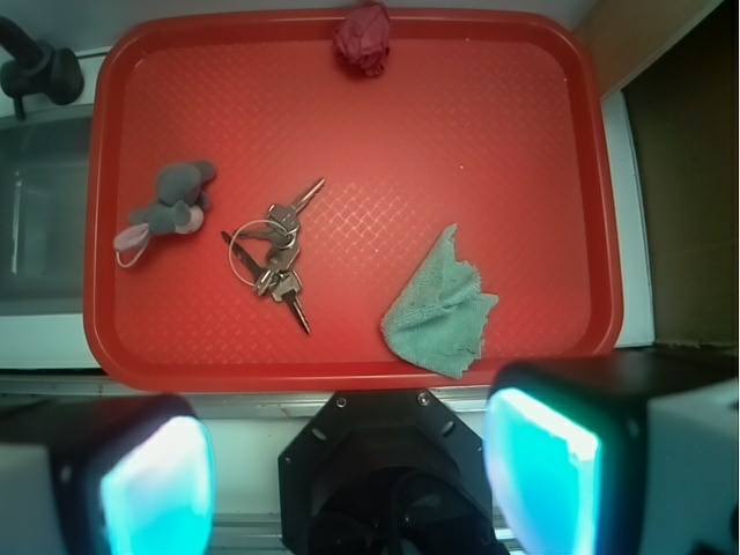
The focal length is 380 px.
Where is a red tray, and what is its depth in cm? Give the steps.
Pixel: (509, 138)
Edge pixels: (88, 203), (611, 197)
Apparent span = sqrt((611 - 88)^2 + (203 - 197)^2) = 523 px
Real span: about 40.1 cm
Depth = focal length * real span / apparent span = 380 * 40.1 / 523 = 29.1 cm
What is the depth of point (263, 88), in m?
0.303
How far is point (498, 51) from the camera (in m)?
0.307
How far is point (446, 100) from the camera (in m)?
0.304
